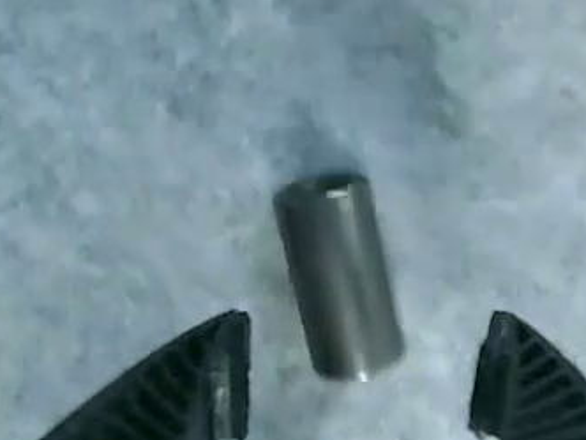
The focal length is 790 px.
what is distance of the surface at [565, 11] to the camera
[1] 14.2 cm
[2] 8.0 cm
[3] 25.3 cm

[1]

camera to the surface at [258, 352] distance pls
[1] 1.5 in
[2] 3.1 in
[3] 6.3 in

[3]

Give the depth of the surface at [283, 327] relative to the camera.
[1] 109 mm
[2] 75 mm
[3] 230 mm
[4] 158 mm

[4]

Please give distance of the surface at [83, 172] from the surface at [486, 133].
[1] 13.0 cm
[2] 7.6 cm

[2]

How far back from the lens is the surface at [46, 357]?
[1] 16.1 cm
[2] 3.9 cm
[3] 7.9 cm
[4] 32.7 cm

[1]

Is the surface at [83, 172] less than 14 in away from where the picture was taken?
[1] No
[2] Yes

[2]

